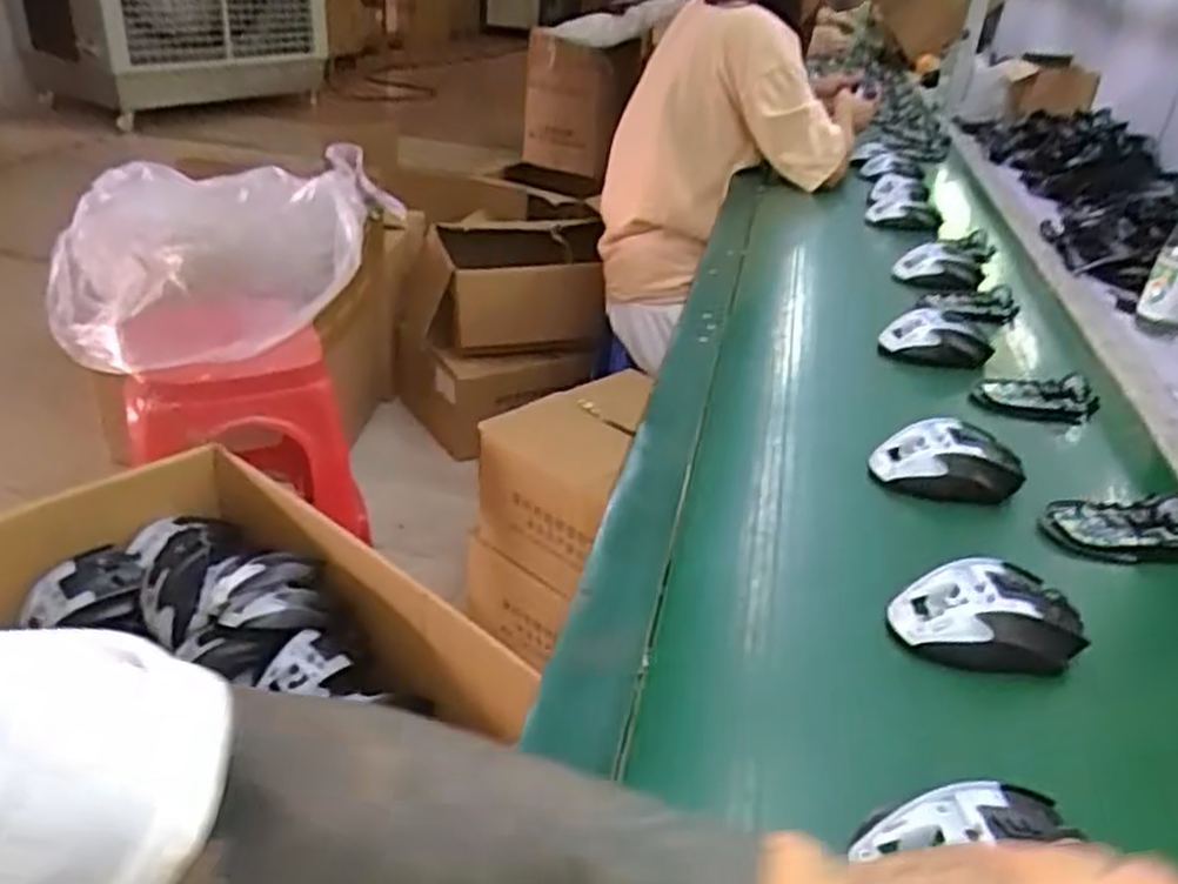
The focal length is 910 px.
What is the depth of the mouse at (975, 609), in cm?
56.5
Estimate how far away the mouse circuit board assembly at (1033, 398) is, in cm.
88.9
